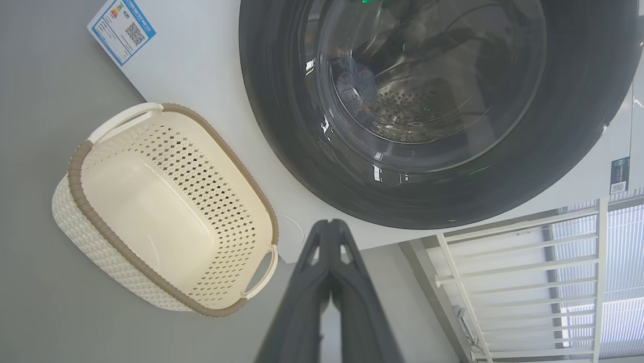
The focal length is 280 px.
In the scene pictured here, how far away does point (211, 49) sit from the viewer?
1.333 feet

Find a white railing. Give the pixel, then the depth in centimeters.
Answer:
(519, 275), 162.1 centimeters

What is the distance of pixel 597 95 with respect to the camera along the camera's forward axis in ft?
0.931

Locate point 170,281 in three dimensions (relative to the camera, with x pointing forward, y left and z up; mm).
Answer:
(466, 249, -165)

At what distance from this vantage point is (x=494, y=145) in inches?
14.79

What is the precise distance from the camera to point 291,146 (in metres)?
0.425

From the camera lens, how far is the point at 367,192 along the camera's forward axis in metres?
0.444

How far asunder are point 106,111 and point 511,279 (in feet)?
6.892

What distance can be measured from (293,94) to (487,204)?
12.76 inches

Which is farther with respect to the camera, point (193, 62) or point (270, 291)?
point (270, 291)

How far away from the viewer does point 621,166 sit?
34.2cm

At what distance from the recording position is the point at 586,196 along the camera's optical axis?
38.4 cm

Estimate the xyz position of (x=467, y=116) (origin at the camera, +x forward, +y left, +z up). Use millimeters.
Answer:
(393, -215, 95)

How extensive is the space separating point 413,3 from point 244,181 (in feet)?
1.243

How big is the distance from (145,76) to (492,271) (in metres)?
1.981

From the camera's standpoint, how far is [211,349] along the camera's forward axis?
47.8cm

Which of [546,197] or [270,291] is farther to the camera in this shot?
[270,291]
